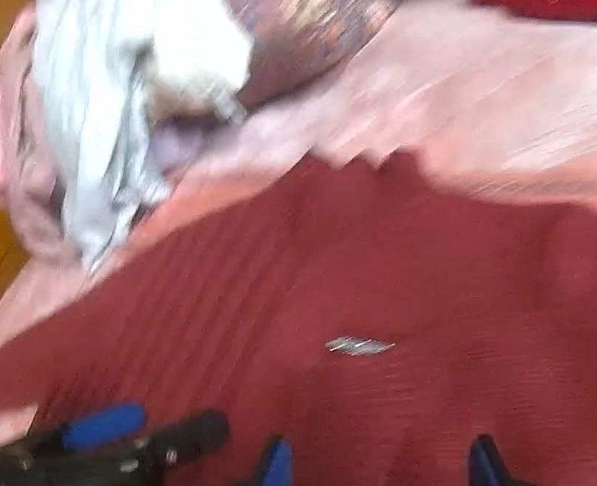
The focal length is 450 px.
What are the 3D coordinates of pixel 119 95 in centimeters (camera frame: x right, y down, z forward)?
(-20.7, -17.5, 47.1)

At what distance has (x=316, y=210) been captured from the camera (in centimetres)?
31.8

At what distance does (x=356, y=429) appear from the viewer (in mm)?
191

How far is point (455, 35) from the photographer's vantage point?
1.604 ft

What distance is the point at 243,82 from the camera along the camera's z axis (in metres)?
0.458

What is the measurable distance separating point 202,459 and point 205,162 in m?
0.407

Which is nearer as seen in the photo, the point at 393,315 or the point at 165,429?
the point at 165,429

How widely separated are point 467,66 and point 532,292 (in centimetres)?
31.5

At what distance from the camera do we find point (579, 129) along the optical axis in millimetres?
268

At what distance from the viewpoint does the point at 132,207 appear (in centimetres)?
54.8

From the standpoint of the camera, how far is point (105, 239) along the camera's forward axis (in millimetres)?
539

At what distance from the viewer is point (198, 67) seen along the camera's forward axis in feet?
1.483

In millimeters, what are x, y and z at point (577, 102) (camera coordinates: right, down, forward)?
(207, -121, 291)

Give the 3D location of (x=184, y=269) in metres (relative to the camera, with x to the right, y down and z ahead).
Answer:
(-0.097, 0.019, 0.375)

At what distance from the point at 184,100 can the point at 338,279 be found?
33.1 cm

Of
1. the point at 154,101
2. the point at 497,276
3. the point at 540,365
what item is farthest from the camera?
the point at 154,101

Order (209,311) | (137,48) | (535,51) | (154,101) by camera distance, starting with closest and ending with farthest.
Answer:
1. (209,311)
2. (535,51)
3. (137,48)
4. (154,101)

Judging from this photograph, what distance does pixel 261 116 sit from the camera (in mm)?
569

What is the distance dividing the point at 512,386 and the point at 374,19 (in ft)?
1.955

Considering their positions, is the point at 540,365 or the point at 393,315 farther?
the point at 393,315

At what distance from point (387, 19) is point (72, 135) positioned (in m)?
0.487

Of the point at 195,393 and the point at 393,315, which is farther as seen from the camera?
the point at 195,393

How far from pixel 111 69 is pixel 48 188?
0.781 ft
